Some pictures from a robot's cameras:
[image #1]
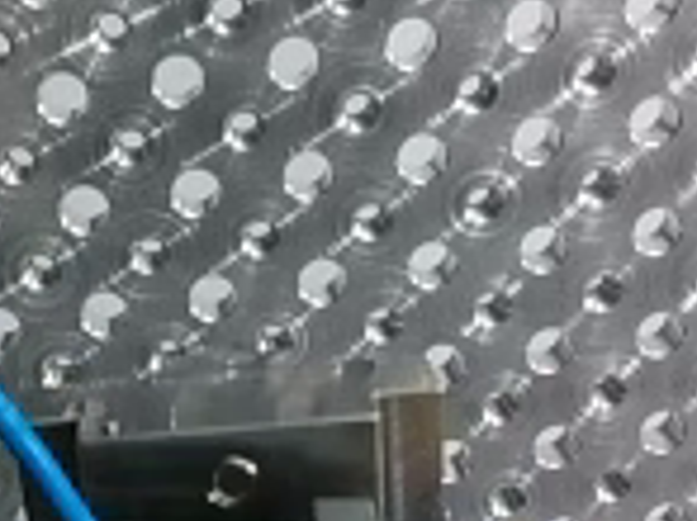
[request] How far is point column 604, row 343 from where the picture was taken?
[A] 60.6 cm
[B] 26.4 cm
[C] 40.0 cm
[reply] [B]
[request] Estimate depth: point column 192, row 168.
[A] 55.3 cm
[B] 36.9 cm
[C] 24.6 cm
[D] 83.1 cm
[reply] [C]
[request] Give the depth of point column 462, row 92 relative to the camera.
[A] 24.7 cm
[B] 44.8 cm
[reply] [A]
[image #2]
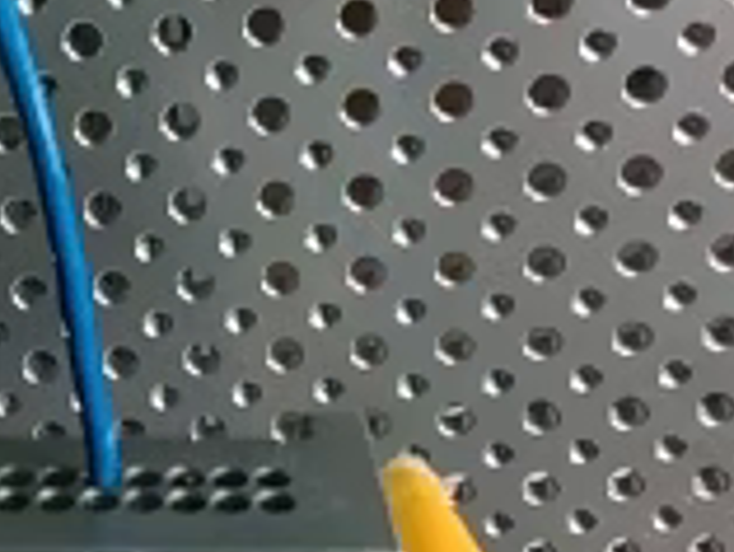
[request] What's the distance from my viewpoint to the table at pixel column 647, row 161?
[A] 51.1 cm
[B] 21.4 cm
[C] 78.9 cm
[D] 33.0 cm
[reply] [D]
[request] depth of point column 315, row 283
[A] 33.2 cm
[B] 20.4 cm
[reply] [A]
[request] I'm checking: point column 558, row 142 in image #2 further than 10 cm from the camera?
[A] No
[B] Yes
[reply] [B]
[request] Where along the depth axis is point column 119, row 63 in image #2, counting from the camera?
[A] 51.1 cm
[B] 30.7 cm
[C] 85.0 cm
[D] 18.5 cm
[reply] [B]
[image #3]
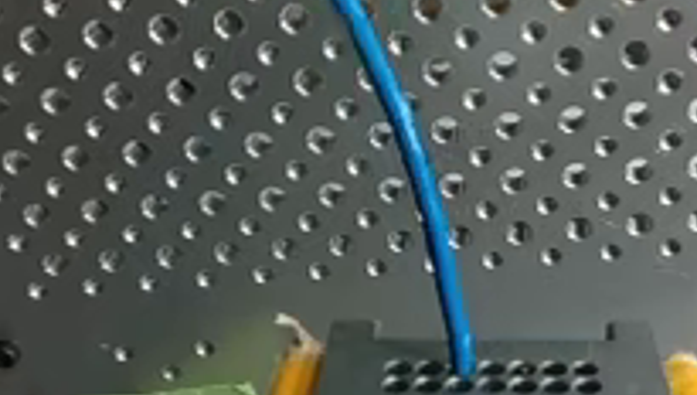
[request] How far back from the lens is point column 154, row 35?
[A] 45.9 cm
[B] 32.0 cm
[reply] [B]
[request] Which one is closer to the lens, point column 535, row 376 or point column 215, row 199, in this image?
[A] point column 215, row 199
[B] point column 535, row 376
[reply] [B]
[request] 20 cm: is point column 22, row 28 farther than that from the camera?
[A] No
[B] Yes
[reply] [B]
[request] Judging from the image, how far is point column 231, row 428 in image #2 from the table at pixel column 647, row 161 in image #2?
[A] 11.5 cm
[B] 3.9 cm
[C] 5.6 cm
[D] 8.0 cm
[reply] [A]
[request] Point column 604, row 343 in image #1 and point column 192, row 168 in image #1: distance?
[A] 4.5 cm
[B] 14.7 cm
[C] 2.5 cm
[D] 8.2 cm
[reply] [D]
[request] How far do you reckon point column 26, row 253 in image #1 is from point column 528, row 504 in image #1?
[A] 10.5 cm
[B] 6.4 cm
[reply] [A]
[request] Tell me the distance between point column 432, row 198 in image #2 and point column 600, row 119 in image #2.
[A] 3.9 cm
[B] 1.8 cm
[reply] [A]
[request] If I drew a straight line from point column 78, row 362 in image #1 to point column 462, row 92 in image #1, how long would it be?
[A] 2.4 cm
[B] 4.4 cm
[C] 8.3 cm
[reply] [C]
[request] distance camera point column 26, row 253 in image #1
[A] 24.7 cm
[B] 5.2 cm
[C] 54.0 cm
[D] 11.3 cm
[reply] [A]
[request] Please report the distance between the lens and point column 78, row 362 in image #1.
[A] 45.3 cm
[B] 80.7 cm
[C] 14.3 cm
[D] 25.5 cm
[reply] [D]
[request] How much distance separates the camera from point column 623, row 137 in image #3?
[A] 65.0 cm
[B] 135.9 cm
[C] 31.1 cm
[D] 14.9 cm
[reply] [C]
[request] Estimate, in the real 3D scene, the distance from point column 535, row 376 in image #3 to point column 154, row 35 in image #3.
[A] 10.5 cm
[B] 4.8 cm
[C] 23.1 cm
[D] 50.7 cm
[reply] [C]
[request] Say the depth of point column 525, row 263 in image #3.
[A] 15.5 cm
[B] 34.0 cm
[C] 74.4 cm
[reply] [B]
